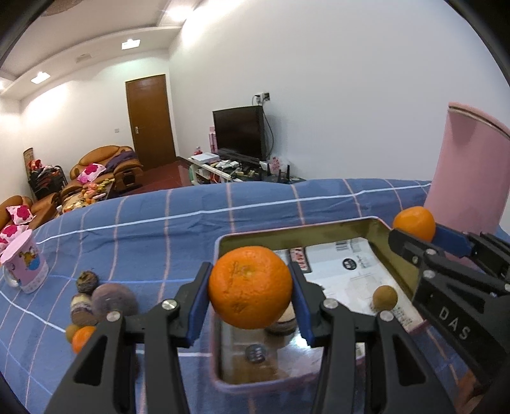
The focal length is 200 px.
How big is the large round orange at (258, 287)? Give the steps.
Actual size ≈ 4.3 cm
Edge pixels: (208, 287), (292, 287)
Apparent size = 292 - 208 = 84 px
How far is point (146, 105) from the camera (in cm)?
319.3
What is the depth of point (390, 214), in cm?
24.7
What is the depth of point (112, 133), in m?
2.98
